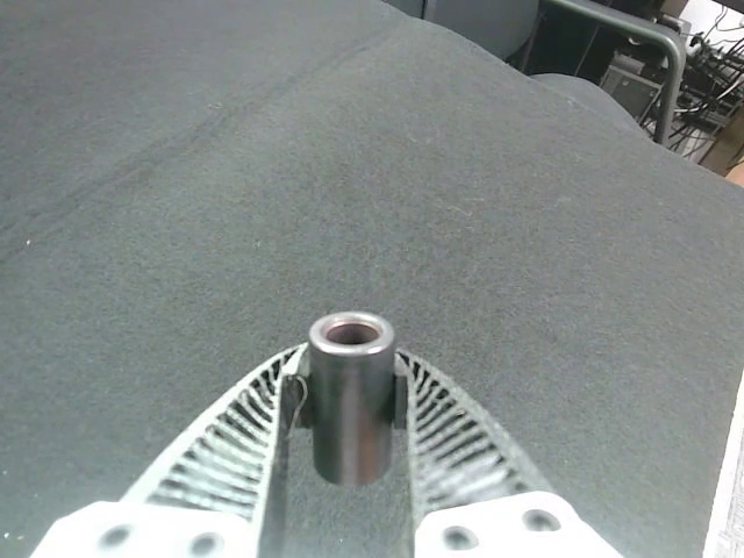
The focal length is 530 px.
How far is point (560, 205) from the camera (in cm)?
32.3
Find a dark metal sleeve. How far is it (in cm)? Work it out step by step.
Pixel: (350, 400)
Endpoints: (352, 313), (352, 485)
Size in pixels = 485 - 313 = 172 px
Actual size ≈ 4.1 cm
Depth = focal length × actual size / size in pixels = 530 × 4.1 / 172 = 12.6 cm
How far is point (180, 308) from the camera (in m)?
0.231
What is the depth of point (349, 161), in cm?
31.5
